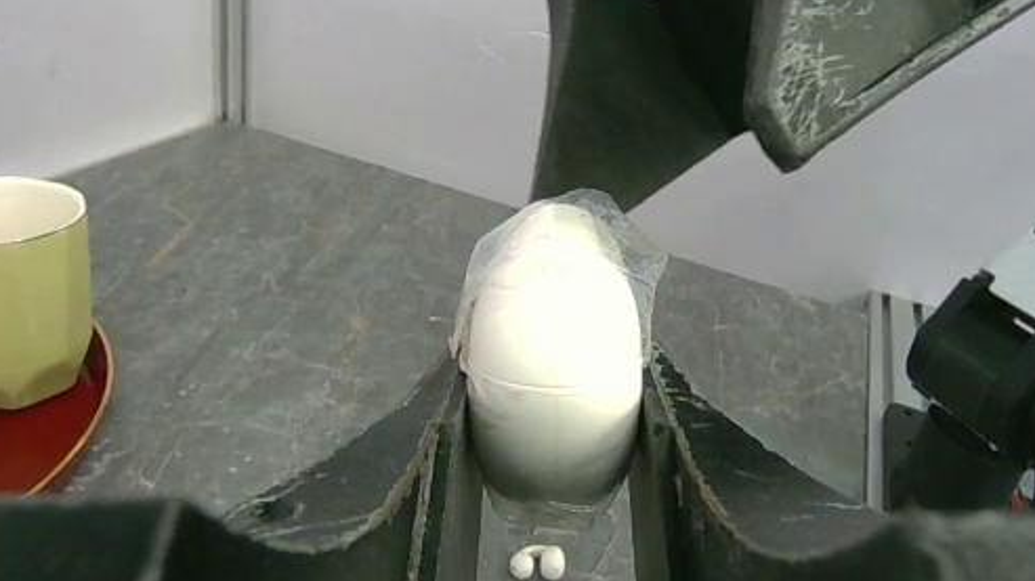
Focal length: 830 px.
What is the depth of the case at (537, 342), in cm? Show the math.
Physical size ~ 2.8 cm
Opposite edges: (453, 329), (650, 361)
Size in pixels = sqrt((650 - 453)**2 + (361 - 329)**2) = 200 px
Distance = focal length * physical size / size in pixels = 830 * 2.8 / 200 = 11.6 cm
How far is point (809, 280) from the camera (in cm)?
81.2
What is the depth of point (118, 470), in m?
0.435
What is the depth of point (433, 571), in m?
0.077
